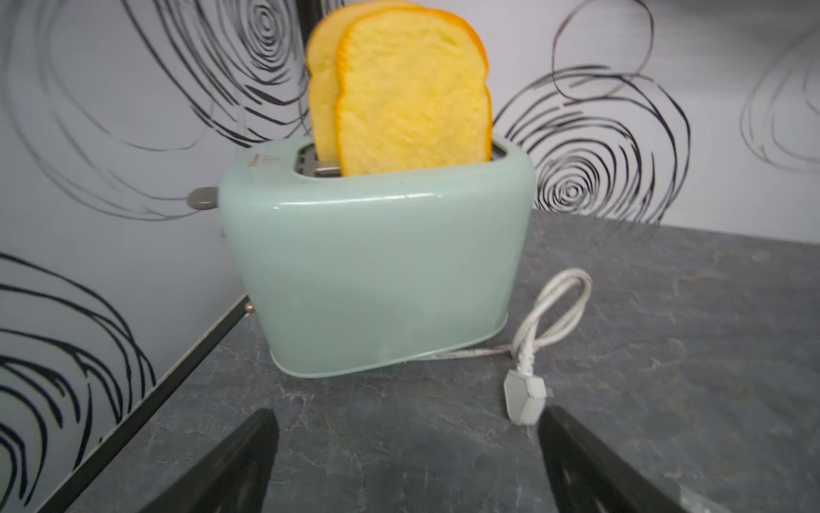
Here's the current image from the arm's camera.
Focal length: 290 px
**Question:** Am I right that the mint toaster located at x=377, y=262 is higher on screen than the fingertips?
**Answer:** Yep.

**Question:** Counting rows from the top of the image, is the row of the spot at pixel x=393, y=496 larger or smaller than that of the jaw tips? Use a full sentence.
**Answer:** The row number is larger for the spot at pixel x=393, y=496.

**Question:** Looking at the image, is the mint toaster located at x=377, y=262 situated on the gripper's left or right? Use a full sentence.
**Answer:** The mint toaster located at x=377, y=262 is positioned to the gripper's left.

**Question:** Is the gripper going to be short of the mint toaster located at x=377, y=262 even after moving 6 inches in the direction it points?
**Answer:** Nope.

